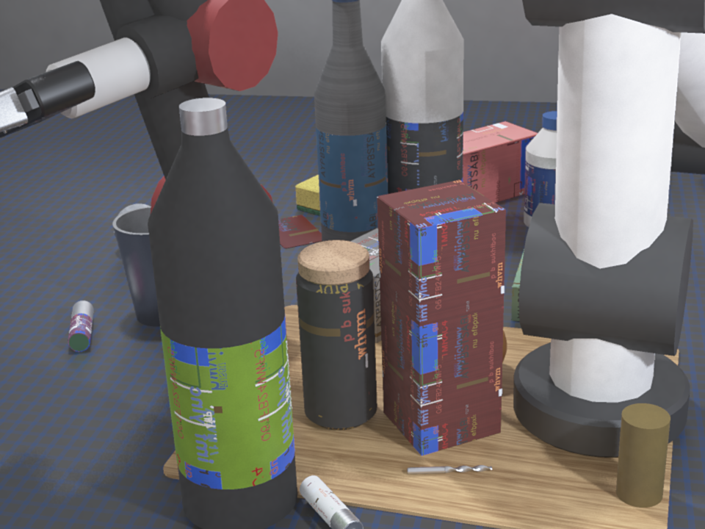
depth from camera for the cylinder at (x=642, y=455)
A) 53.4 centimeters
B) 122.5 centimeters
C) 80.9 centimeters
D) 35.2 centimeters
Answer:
C)
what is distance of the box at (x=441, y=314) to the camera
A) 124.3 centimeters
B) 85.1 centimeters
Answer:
B)
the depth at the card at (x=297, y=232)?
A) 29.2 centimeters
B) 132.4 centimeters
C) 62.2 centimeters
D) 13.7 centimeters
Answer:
B)
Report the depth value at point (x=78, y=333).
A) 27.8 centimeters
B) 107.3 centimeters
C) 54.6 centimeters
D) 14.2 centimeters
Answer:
B)
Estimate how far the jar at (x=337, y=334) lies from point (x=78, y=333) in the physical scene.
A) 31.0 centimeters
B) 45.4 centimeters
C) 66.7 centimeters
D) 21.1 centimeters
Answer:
A)
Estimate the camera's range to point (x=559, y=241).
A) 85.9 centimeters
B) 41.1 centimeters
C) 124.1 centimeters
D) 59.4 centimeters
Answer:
A)
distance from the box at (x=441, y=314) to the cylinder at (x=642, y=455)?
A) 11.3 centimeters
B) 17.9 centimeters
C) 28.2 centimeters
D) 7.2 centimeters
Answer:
B)
